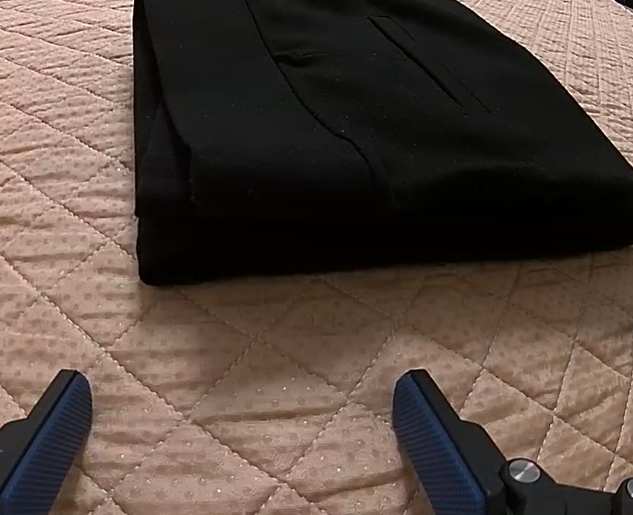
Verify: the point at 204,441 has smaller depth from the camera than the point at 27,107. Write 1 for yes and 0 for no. 1
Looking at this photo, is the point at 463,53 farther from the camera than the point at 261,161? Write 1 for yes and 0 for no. 1
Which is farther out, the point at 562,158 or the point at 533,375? point at 562,158
